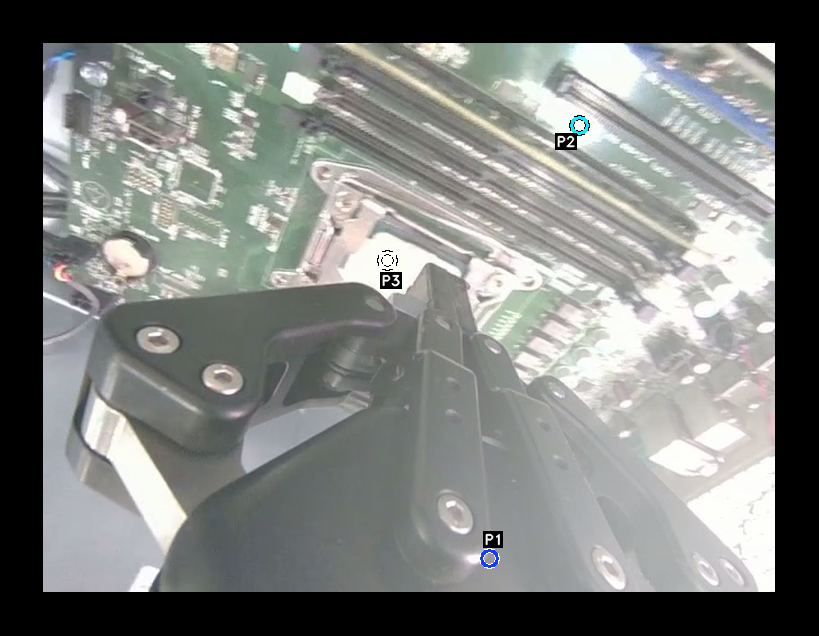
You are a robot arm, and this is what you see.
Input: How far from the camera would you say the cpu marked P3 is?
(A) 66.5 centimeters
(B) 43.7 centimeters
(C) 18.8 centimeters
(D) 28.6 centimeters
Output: (C)
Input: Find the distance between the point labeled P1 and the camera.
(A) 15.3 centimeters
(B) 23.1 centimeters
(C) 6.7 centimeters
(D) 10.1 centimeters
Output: (C)
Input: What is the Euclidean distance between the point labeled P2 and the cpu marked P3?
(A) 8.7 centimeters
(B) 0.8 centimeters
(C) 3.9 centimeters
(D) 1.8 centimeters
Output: (A)
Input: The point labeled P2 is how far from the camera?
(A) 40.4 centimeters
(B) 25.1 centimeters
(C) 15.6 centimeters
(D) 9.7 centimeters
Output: (C)
